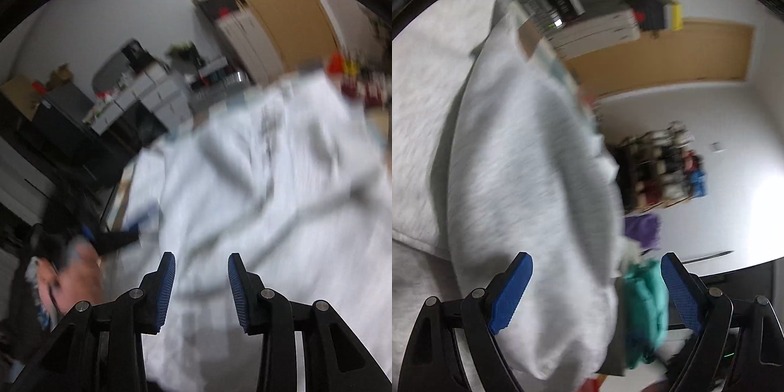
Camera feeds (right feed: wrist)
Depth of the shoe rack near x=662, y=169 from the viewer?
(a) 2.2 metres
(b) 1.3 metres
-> b
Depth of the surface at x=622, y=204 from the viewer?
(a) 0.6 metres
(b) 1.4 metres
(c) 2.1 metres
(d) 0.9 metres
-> b
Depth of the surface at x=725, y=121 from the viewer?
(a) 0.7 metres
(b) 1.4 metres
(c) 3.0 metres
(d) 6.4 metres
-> b
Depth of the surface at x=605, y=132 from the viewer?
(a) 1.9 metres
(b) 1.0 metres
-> a
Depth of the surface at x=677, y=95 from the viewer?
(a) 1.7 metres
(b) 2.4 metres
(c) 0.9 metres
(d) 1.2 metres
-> a
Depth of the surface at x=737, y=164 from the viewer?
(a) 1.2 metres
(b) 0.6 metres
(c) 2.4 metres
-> a
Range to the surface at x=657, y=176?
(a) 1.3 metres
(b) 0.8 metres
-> a
